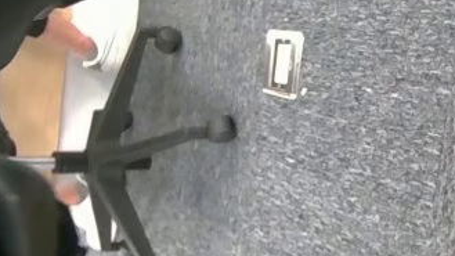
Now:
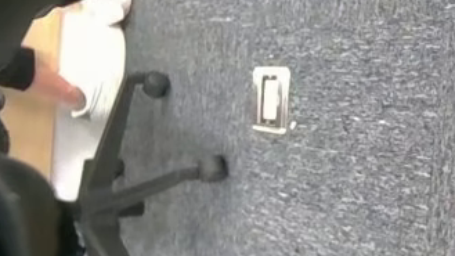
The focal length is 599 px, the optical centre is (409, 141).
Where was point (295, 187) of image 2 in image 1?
[302, 153]
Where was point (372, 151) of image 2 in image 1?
[383, 124]
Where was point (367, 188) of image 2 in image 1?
[375, 161]
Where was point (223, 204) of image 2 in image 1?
[230, 164]
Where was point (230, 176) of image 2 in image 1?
[238, 137]
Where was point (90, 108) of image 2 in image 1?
[102, 58]
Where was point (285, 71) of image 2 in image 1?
[299, 36]
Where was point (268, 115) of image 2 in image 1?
[280, 79]
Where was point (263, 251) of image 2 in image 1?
[267, 214]
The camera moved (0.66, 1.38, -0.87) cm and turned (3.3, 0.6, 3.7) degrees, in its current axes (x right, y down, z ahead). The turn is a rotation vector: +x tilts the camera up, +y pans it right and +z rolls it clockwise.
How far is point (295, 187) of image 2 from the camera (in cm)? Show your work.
Same point in image 1: (302, 153)
Lens distortion: small
Without the rotation = (302, 153) rotated by (-3.3, -0.6, -3.7) degrees = (297, 195)
Shift in y = 195 − 187 = 8 px, too small to triangulate
Estimated depth ≈ 109.5 cm
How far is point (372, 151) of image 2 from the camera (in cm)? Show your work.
Same point in image 1: (383, 124)
Lens distortion: small
Without the rotation = (383, 124) rotated by (-3.3, -0.6, -3.7) degrees = (377, 160)
Shift in y = 160 − 151 = 9 px, too small to triangulate
Estimated depth ≈ 95.2 cm
